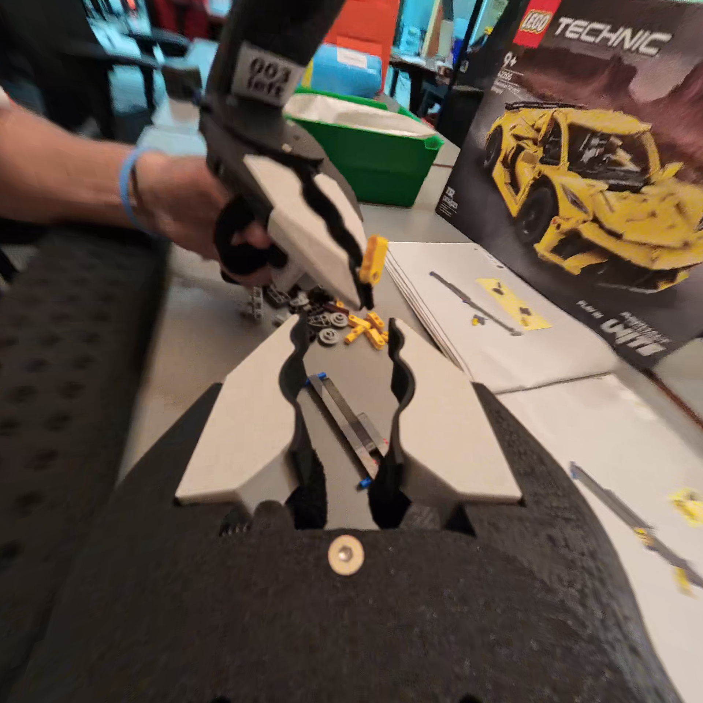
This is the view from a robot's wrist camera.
Q1. Tell me how far into the scene the spot at pixel (301, 110) sits, measured from the camera. Measure in meters.
A1. approx. 0.392 m

Q2. Along the camera's viewing axis, how much farther is the spot at pixel (84, 162) than the spot at pixel (404, 413) (meters)?
A2. approx. 0.155 m

Q3. Give me the range from the camera to the spot at pixel (225, 451). Measure in meters.
A3. approx. 0.072 m

Q4. Give an estimate of the distance between the spot at pixel (111, 482) and the spot at pixel (301, 110). Measure in meters.
A4. approx. 0.459 m

Q5. What is the Euclidean distance between the spot at pixel (522, 220) and the spot at pixel (579, 420) (meters)?
A5. approx. 0.279 m

Q6. Where along the depth axis is the spot at pixel (111, 482), counting from the camera (meters)?
A6. approx. 0.164 m

Q7. Work out how far the spot at pixel (84, 162) is from the spot at pixel (225, 451). Measure in meters.
A7. approx. 0.304 m

